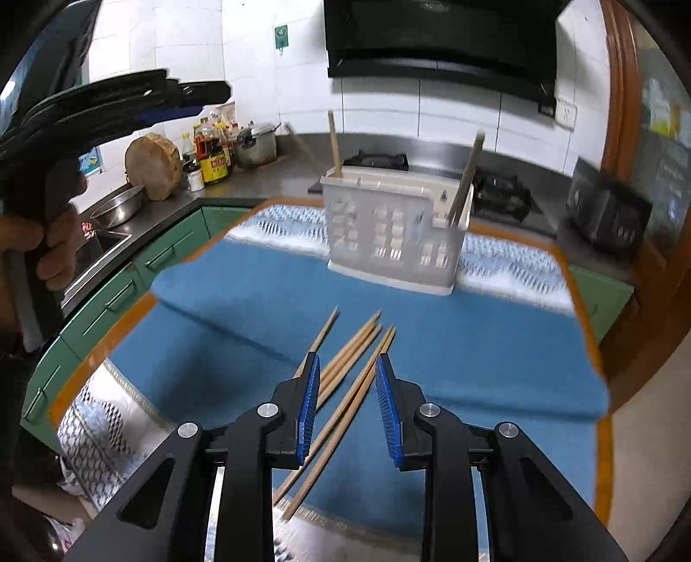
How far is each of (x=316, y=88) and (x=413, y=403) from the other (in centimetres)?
125.6

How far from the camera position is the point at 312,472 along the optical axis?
7.69 inches

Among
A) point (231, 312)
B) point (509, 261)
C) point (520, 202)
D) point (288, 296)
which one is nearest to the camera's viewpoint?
point (231, 312)

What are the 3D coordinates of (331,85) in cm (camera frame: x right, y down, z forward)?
(-5.3, -89.1, 88.1)

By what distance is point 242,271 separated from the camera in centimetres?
41.7

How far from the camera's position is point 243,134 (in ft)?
2.894

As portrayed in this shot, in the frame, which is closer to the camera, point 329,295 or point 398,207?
point 398,207

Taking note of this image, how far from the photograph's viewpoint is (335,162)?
0.346 metres

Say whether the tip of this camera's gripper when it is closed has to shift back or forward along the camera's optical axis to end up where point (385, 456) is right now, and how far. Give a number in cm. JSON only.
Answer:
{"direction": "forward", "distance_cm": 7.9}

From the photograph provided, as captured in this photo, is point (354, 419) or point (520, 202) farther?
point (520, 202)

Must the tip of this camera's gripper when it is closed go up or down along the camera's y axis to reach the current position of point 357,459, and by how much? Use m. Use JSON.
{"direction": "down", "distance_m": 0.113}

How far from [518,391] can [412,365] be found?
0.408 ft

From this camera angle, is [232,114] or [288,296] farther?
[232,114]

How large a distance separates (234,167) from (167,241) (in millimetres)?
530

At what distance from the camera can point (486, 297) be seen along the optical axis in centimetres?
34.6

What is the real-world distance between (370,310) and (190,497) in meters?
0.308

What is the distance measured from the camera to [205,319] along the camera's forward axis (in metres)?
0.332

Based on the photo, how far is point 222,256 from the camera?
1.498ft

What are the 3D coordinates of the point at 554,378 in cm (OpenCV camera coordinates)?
(24.7, 9.9, 22.9)

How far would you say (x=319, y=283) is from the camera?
38.5 centimetres

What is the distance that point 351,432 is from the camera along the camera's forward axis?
22.8 centimetres

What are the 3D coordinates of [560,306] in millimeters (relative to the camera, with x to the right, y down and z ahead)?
(344, 19, 320)

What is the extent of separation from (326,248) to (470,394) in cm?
32.4

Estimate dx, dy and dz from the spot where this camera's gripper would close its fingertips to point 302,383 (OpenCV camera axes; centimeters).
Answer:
(-1.7, -0.4, -3.6)

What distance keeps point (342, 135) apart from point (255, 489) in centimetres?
120.7

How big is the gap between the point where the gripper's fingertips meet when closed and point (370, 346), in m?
0.170

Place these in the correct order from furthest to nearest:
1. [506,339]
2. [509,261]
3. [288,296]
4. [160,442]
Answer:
[509,261] > [288,296] > [506,339] > [160,442]
